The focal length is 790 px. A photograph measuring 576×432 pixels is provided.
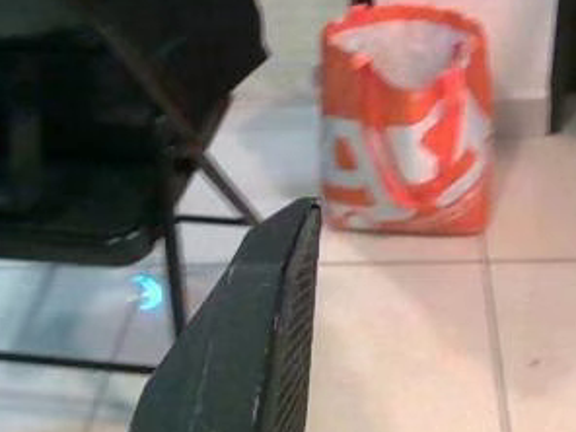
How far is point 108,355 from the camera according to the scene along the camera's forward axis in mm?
1137

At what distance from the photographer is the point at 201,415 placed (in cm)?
7.3

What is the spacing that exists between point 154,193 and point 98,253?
0.083 m

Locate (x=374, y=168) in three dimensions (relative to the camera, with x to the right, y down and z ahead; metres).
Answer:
(0.129, -0.071, 1.164)

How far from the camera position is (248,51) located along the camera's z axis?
96.6 cm

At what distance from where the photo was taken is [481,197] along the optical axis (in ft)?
4.019

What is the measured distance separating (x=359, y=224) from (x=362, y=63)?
290mm

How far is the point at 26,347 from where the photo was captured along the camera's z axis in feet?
3.833

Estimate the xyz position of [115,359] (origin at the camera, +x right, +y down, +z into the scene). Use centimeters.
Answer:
(-22.9, 19.0, 112.9)

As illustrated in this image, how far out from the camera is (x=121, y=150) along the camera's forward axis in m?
0.868

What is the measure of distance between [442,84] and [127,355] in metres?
0.568

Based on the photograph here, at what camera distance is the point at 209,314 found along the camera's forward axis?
0.278 ft

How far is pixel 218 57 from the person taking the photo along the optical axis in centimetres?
91.7

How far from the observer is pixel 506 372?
106.8cm

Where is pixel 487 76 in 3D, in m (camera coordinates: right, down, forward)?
(0.306, -0.212, 1.174)
